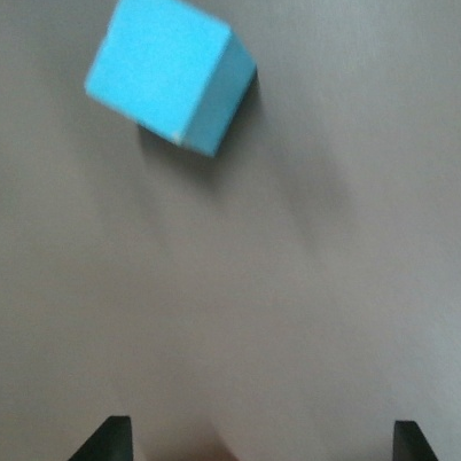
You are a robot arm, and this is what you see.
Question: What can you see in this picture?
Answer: A light blue cube rests on a plain grey surface, with two dark gripper tips and a bit of something reddish-brown at the bottom edge.

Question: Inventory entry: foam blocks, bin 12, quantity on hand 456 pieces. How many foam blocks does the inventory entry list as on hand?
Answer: The entry lists 456 pieces on hand.

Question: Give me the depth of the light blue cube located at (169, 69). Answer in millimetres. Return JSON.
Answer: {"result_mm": 222}

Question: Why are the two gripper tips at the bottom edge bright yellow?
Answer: They aren't yellow; both tips are black.

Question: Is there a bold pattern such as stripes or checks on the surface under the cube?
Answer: No, the surface is plain, with only soft shadows and a slight sheen.

